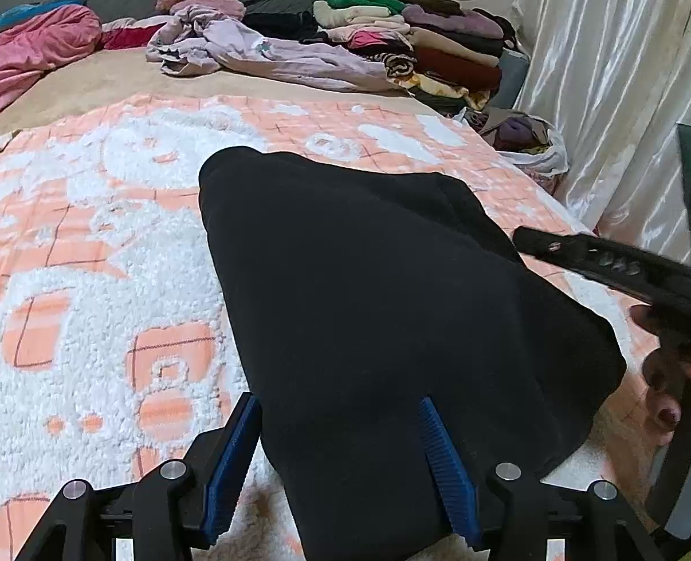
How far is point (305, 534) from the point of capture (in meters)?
0.098

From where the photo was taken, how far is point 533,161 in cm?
123.2

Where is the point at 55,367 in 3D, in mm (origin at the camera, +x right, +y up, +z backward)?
(-149, -40, -132)

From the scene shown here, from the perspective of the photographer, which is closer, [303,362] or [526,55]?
[303,362]

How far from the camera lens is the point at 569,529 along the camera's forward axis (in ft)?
0.173

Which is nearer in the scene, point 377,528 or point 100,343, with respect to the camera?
point 377,528

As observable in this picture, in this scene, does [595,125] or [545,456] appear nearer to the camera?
[545,456]

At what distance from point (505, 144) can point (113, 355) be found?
1522 mm

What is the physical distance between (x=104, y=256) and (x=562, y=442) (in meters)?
0.290

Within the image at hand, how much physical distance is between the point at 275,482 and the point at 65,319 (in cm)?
14.8

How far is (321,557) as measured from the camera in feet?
0.304

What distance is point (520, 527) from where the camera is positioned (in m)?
0.051

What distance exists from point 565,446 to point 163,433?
0.637 ft

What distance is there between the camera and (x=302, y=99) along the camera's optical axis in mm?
562

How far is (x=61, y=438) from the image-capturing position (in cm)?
10.9

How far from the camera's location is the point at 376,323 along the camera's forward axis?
146 millimetres

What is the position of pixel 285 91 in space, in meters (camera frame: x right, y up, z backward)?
(-0.110, 0.355, -0.585)
